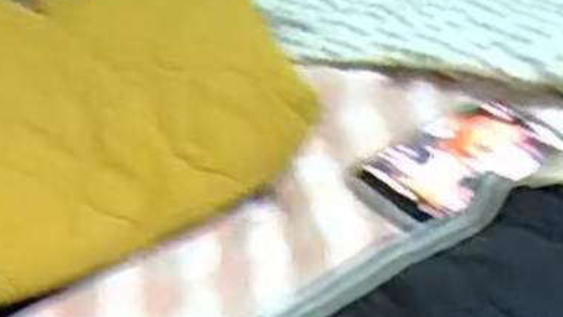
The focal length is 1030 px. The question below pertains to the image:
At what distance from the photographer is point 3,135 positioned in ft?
2.314

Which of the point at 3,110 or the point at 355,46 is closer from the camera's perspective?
the point at 3,110

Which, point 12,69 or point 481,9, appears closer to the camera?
point 12,69

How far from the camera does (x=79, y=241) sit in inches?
26.66

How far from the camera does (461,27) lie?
84.5 cm

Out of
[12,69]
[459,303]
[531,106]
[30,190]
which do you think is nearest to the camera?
[459,303]

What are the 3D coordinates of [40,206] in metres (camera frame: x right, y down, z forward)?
(-0.161, 0.031, 0.676)

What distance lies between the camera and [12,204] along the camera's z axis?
0.668 m

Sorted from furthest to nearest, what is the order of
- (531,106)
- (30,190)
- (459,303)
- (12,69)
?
(531,106) > (12,69) > (30,190) > (459,303)

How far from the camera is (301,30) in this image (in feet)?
2.805

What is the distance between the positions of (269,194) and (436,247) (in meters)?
0.176

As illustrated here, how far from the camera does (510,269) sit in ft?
1.765

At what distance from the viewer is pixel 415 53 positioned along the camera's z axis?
2.748 feet

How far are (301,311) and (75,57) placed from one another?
260mm

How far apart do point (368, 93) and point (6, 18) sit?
0.300m

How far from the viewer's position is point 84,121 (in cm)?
70.7

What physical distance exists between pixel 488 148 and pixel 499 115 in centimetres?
4.1

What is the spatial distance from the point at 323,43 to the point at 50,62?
226mm

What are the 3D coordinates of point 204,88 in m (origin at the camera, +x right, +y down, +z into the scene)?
(-0.056, -0.050, 0.750)

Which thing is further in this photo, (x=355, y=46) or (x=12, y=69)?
(x=355, y=46)

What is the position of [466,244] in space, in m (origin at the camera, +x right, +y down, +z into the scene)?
(0.103, 0.048, 0.588)

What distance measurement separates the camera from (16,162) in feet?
2.282

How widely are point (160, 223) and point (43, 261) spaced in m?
0.086
